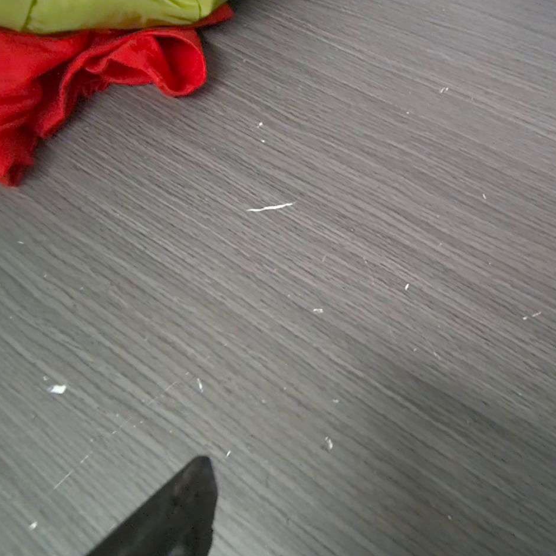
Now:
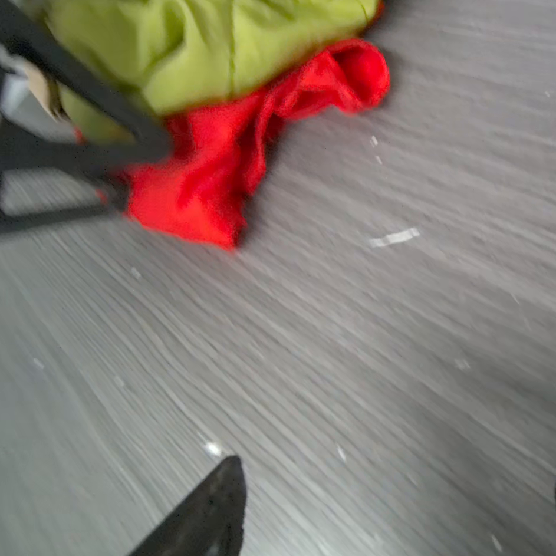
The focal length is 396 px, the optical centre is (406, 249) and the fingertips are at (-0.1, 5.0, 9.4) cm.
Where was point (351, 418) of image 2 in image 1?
[213, 355]
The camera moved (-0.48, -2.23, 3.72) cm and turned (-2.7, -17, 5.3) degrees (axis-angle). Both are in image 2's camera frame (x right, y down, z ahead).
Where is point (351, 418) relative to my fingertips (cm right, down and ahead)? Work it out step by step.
In image 1: (213, 355)
Lens distortion: small
Without the rotation = (213, 355) rotated by (2.7, 17, -5.3) degrees = (353, 337)
Disparity in y = 337 - 418 = -81 px
Pixels from centre = 337 - 249 = 88 px
Depth = (focal length × move down - pixels from centre × move ahead) / disparity = (396 × (-2.23) - 88 × 3.72) / (-81) = (-883.08 - 327.36) / (-81) = -1210.44 / (-81) = 14.9 cm
Right of the camera ≈ -2.1 cm
Down from the camera ≈ 6.0 cm
Offset = (right, down, depth) - fingertips = (-2.1, 6.0, 14.9) - (-0.1, 5.0, 9.4) = (-2.0, 1.0, 5.5) cm
Would the fingertips close on that exact spot? no
